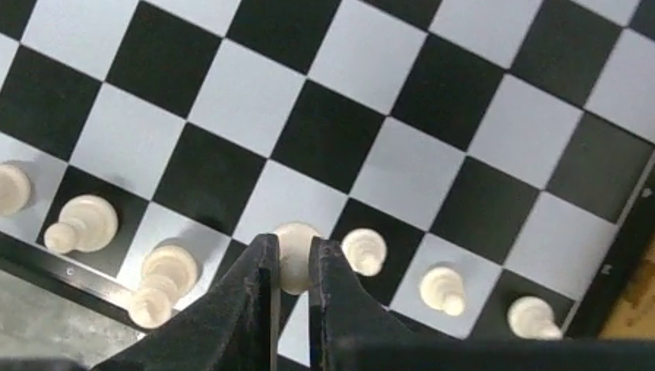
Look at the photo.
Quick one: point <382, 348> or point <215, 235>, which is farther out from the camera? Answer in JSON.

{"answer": "point <215, 235>"}

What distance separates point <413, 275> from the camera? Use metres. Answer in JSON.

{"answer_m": 0.234}

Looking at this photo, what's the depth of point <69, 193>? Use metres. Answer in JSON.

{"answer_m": 0.225}

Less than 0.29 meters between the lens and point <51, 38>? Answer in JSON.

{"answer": true}

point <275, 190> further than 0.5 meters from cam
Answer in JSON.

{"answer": false}

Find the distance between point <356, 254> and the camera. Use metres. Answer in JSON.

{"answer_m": 0.225}

